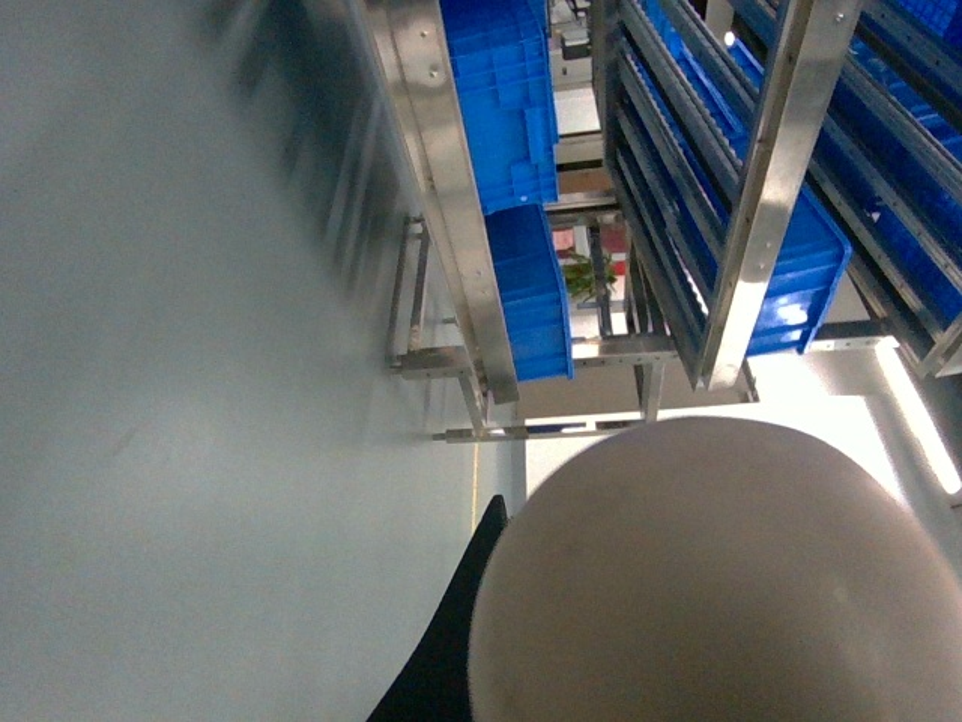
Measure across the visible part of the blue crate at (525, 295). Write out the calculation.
Actual span ≈ 14.2 cm
Endpoints: (501, 300), (565, 287)
Span in pixels = √((565 - 501)² + (300 - 287)²) = 65 px
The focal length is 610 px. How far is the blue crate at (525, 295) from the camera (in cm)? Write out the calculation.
Distance = focal length · actual span / span in pixels = 610 · 14.2 / 65 = 133.3 cm
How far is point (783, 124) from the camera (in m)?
0.897
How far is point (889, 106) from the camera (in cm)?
141.8
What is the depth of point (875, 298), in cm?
147.4
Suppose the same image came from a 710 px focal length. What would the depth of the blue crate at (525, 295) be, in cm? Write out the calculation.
Distance = focal length · actual span / span in pixels = 710 · 14.2 / 65 = 155.1 cm
